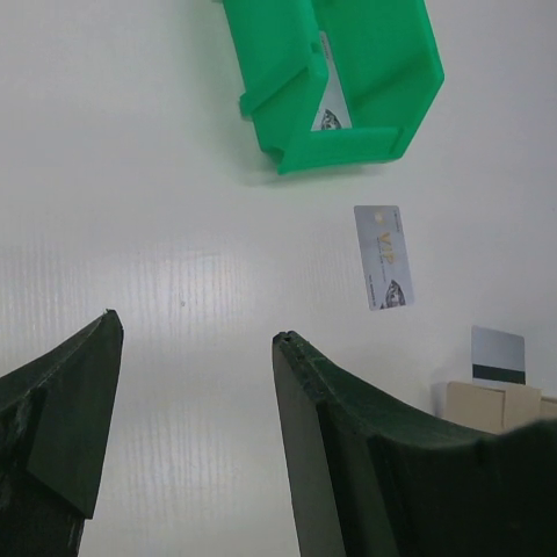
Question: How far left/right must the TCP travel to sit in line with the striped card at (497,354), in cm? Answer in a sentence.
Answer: Relative to the jaws, the side-to-side position of the striped card at (497,354) is 27.6 cm to the right.

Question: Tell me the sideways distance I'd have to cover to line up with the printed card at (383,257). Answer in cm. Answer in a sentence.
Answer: The left/right gap between the gripper fingers and the printed card at (383,257) measures 14.5 cm to the right.

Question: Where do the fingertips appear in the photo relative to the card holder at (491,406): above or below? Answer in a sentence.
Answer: In the photo, the fingertips are above the card holder at (491,406).

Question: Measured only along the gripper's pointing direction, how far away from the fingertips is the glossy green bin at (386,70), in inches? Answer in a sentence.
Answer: The axial distance from the jaws to the glossy green bin at (386,70) is 10.2 in.

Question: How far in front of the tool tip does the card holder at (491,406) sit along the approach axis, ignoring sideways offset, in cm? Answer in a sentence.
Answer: Depth-wise, along the approach, the card holder at (491,406) lies in front of the fingers by 6.3 cm.

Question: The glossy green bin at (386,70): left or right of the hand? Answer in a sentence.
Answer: For alignment with the glossy green bin at (386,70), the direction of travel is right.

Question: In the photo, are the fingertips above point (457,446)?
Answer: Yes.

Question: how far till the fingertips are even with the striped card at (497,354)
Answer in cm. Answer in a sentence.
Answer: Only counting the approach direction, the striped card at (497,354) is forward of the fingertip plane by 14.3 cm.

